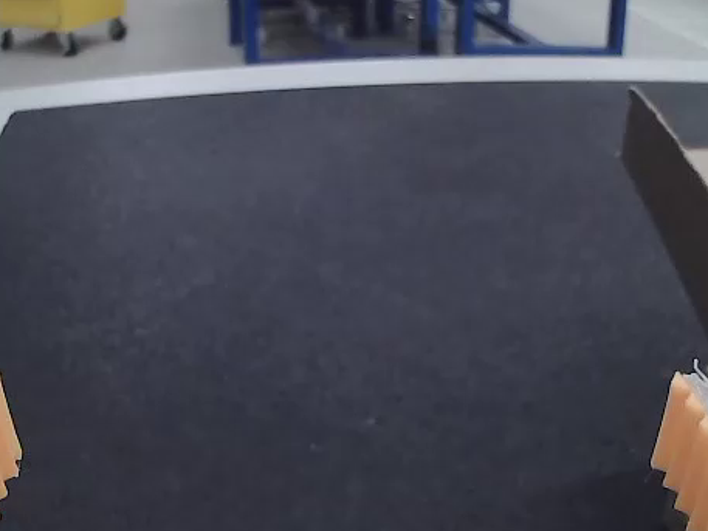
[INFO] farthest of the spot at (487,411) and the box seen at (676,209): spot at (487,411)
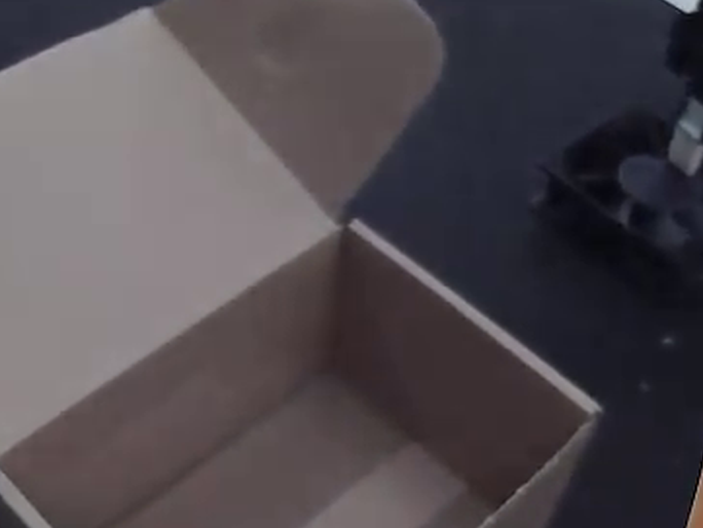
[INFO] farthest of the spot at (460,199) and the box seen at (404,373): spot at (460,199)
